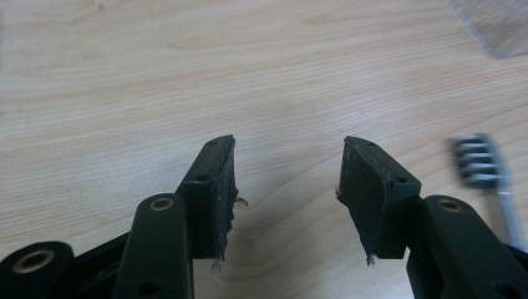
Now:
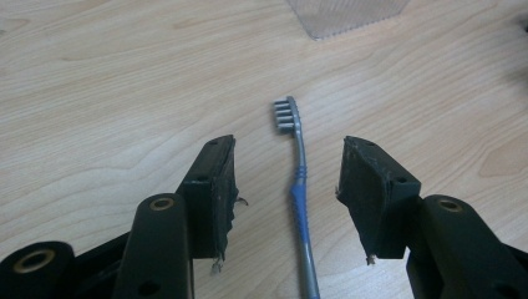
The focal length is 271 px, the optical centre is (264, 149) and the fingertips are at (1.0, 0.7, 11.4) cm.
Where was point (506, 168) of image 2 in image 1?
out of view
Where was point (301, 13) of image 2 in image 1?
[474, 21]
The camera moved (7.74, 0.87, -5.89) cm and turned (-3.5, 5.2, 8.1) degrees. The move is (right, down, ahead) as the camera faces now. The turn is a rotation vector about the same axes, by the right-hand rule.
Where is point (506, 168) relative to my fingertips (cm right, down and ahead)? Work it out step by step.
Match in image 1: out of view, so can't triangulate
Estimated depth ≈ 20.7 cm
Right of the camera ≈ 18.7 cm
Down from the camera ≈ 1.5 cm
From the fingertips = (right, down, depth) − fingertips = (18.7, 1.5, 20.7) − (1.0, 0.7, 11.4) = (17.7, 0.8, 9.3) cm
Would the fingertips close on that exact spot? no
